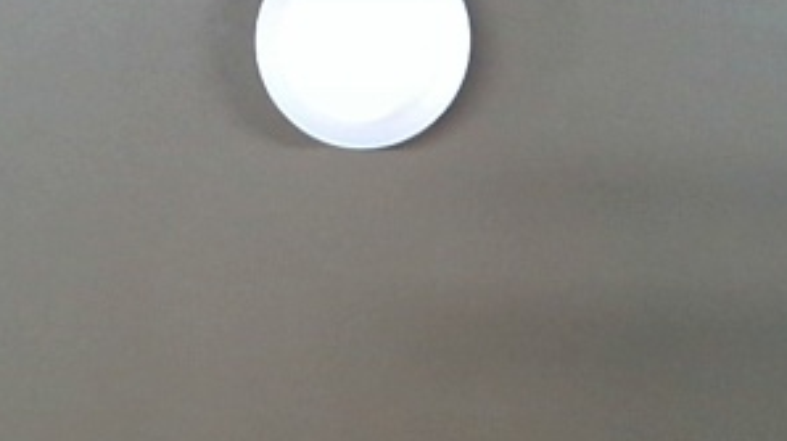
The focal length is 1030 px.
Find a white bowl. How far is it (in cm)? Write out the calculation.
Location: (365, 33)
Edges: (257, 42), (468, 42)
Span in pixels = 468 − 257 = 211 px
Physical span ≈ 12.2 cm
Depth = focal length × physical span / span in pixels = 1030 × 12.2 / 211 = 59.6 cm
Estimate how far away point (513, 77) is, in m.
0.618
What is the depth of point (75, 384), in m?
0.649
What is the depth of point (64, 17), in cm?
61.2
